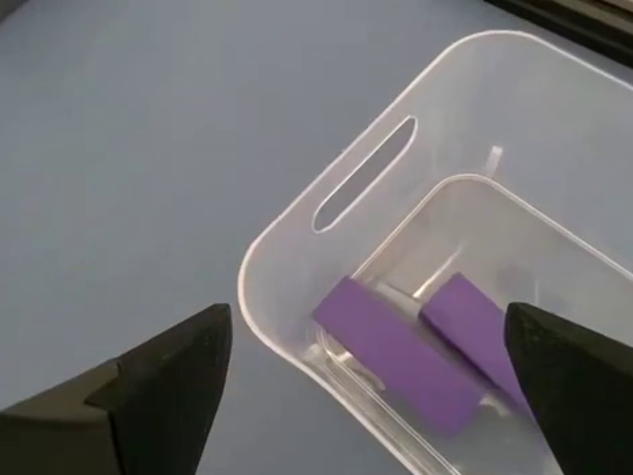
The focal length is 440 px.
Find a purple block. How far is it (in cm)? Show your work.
Position in the image: (438, 387)
Edges: (330, 294), (470, 417)
Apparent size = √((470 - 330)² + (417 - 294)²) = 186 px
Actual size ≈ 7.4 cm
Distance = focal length · actual size / apparent size = 440 · 7.4 / 186 = 17.5 cm
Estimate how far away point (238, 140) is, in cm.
25.5
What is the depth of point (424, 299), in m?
0.208
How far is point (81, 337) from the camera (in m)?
0.226
